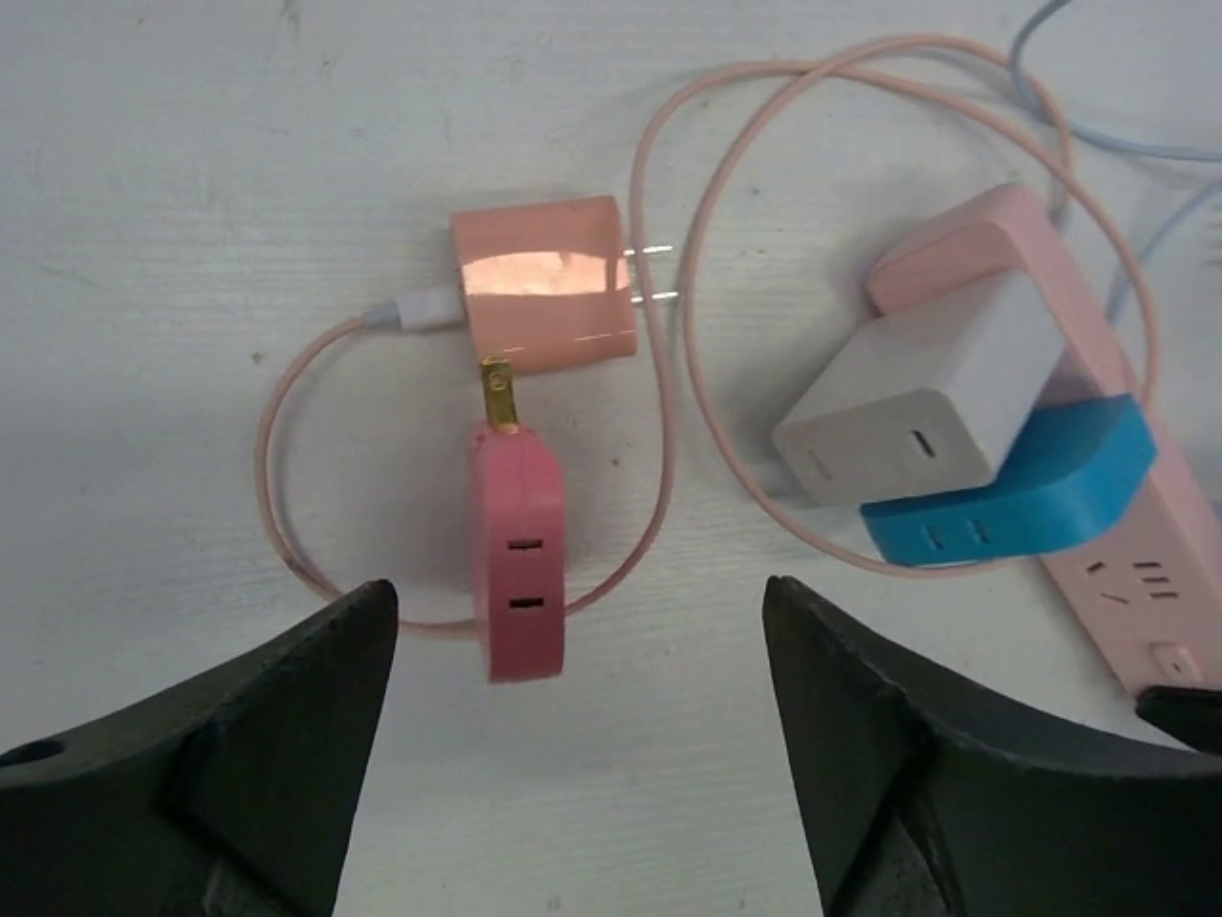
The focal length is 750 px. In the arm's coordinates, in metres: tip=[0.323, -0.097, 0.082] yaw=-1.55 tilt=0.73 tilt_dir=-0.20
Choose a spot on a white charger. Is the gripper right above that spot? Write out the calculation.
White charger: at (917, 409)
Spot straight below the gripper: (575, 575)
Gap right in the picture ≈ 0.078 m
Gap up in the picture ≈ 0.034 m
Picture right, in the arm's axes = (cos(yaw), sin(yaw)) = (cos(-1.55), sin(-1.55)) = (0.021, -1.000)
Picture up, in the arm's axes = (-sin(yaw), cos(yaw)) = (1.000, 0.021)
Move = gap right · picture right + gap up · picture up = 0.078 · (0.021, -1.000) + 0.034 · (1.000, 0.021) = (0.036, -0.077) m
Target = tip + move = (0.323, -0.097) + (0.036, -0.077) = (0.359, -0.174) m
Length of the move = √(0.036² + (-0.077)²) = 0.085 m
Lined up (within 0.02 m)? 0.085 ≥ 0.02, so no
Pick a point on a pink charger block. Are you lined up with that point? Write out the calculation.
Pink charger block: at (545, 285)
Spot straight below the gripper: (575, 575)
Gap right in the picture ≈ -0.003 m
Gap up in the picture ≈ 0.063 m
Picture right, in the arm's axes = (cos(yaw), sin(yaw)) = (cos(-1.55), sin(-1.55)) = (0.021, -1.000)
Picture up, in the arm's axes = (-sin(yaw), cos(yaw)) = (1.000, 0.021)
Move = gap right · picture right + gap up · picture up = -0.003 · (0.021, -1.000) + 0.063 · (1.000, 0.021) = (0.063, 0.004) m
Target = tip + move = (0.323, -0.097) + (0.063, 0.004) = (0.386, -0.093) m
Length of the move = √(0.063² + 0.004²) = 0.063 m
Lined up (within 0.02 m)? 0.063 ≥ 0.02, so no
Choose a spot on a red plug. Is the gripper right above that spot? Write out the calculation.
Red plug: at (520, 554)
Spot straight below the gripper: (575, 575)
Gap right in the picture ≈ -0.012 m
Gap up in the picture ≈ 0.005 m
Picture right, in the arm's axes = (cos(yaw), sin(yaw)) = (cos(-1.55), sin(-1.55)) = (0.021, -1.000)
Picture up, in the arm's axes = (-sin(yaw), cos(yaw)) = (1.000, 0.021)
Move = gap right · picture right + gap up · picture up = -0.012 · (0.021, -1.000) + 0.005 · (1.000, 0.021) = (0.005, 0.012) m
Target = tip + move = (0.323, -0.097) + (0.005, 0.012) = (0.328, -0.085) m
Length of the move = √(0.005² + 0.012²) = 0.013 m
Lined up (within 0.02 m)? 0.013 < 0.02, so yes
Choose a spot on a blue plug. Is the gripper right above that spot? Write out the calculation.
Blue plug: at (1012, 488)
Spot straight below the gripper: (575, 575)
Gap right in the picture ≈ 0.102 m
Gap up in the picture ≈ 0.016 m
Picture right, in the arm's axes = (cos(yaw), sin(yaw)) = (cos(-1.55), sin(-1.55)) = (0.021, -1.000)
Picture up, in the arm's axes = (-sin(yaw), cos(yaw)) = (1.000, 0.021)
Move = gap right · picture right + gap up · picture up = 0.102 · (0.021, -1.000) + 0.016 · (1.000, 0.021) = (0.018, -0.102) m
Target = tip + move = (0.323, -0.097) + (0.018, -0.102) = (0.341, -0.199) m
Length of the move = √(0.018² + (-0.102)²) = 0.104 m
Lined up (within 0.02 m)? 0.104 ≥ 0.02, so no
